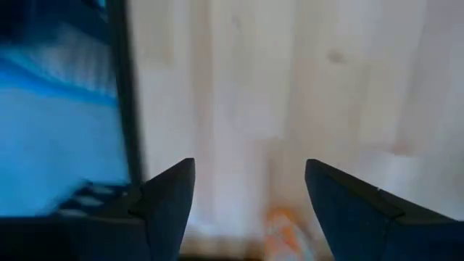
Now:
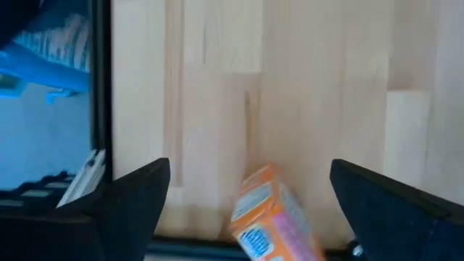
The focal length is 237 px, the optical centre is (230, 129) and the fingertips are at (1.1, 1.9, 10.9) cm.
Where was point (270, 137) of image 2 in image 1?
[285, 187]
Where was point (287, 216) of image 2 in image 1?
out of view
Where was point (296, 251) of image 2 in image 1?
out of view
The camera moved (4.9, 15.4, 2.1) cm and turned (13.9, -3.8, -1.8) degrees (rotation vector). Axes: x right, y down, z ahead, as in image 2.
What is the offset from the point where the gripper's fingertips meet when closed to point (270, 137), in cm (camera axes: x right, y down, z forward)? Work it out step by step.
In image 1: (285, 187)
Lens distortion: small
With the camera's turn undone = (285, 187) rotated by (-13.9, 3.8, 1.8) degrees = (305, 257)
Shift in y = 257 - 137 = 120 px
Pixels from centre = 257 - 129 = 128 px
Depth = (focal length * move down - pixels from centre * move ahead) / shift = (237 * 15.4 - 128 * 2.1) / 120 = (3649.8 - 268.8) / 120 = 3381 / 120 = 28.2 cm
Right of the camera = (x - centre x) * depth / focal length = (270 - 230) * 28.2 / 237 = 4.8 cm
Down from the camera = (y - centre y) * depth / focal length = (137 - 129) * 28.2 / 237 = 1.0 cm
Offset = (right, down, depth) - fingertips = (4.8, 1.0, 28.2) - (1.1, 1.9, 10.9) = (3.7, -0.9, 17.3) cm
Would closing now pinch that exact spot? no
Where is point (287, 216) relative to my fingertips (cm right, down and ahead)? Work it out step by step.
In image 1: out of view, so can't triangulate
Depth ~ 16.5 cm
Right of the camera = (x - centre x) * depth / focal length = (287 - 230) * 16.5 / 237 = 4.0 cm
Down from the camera = (y - centre y) * depth / focal length = (216 - 129) * 16.5 / 237 = 6.1 cm
Offset = (right, down, depth) - fingertips = (4.0, 6.1, 16.5) - (1.1, 1.9, 10.9) = (2.9, 4.2, 5.6) cm
Would closing now pinch that exact spot? no
